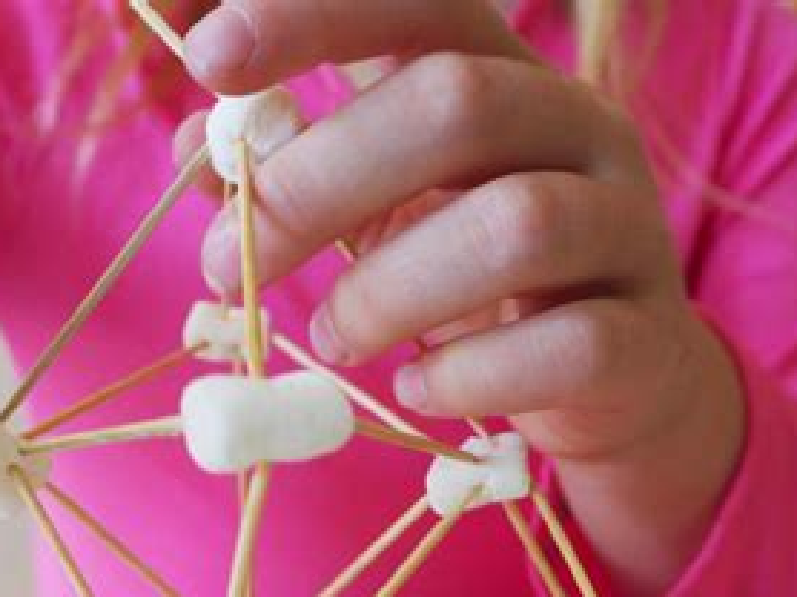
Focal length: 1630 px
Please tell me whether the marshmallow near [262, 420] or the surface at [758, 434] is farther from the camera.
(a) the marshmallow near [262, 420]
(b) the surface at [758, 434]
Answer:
(b) the surface at [758, 434]
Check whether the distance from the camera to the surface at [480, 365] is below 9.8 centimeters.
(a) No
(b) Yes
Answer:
(a) No
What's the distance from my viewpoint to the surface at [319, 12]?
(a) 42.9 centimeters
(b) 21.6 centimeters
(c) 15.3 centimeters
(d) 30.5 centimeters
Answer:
(b) 21.6 centimeters
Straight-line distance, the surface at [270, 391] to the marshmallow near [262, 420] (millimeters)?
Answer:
4 millimeters
